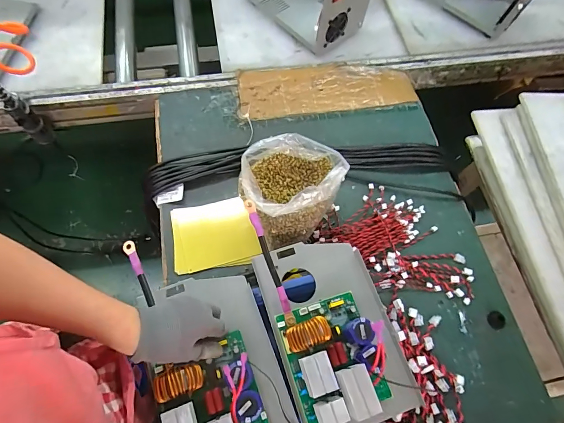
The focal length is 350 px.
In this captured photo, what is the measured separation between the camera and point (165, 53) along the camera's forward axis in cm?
111.2

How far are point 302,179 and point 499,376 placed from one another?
466 millimetres

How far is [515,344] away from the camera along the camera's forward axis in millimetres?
605

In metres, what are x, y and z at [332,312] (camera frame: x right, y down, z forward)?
(0.075, 0.149, 0.518)

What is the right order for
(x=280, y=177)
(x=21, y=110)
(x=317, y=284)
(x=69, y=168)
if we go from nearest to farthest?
1. (x=317, y=284)
2. (x=280, y=177)
3. (x=21, y=110)
4. (x=69, y=168)

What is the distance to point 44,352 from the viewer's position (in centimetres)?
24.4

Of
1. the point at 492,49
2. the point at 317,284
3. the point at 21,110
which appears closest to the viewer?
the point at 317,284

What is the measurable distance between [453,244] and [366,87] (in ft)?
1.320

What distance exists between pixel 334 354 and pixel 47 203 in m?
1.442

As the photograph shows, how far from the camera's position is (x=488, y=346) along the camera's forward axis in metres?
0.603

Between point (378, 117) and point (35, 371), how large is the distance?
756 millimetres

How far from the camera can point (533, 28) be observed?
91.7cm

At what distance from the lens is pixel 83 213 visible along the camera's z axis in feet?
4.733

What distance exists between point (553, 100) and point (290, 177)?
1.752ft

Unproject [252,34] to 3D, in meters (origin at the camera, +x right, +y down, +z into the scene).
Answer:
(-0.072, -0.427, 0.847)

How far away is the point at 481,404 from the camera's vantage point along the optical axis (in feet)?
1.838

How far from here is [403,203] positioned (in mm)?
697

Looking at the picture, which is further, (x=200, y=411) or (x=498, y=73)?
(x=498, y=73)

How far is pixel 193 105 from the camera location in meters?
0.776

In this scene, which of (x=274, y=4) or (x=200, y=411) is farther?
(x=274, y=4)

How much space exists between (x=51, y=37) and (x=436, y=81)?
3.166ft

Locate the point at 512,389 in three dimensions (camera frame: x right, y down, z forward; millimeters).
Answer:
(377, 292, 573)

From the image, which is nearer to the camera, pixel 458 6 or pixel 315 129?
pixel 315 129
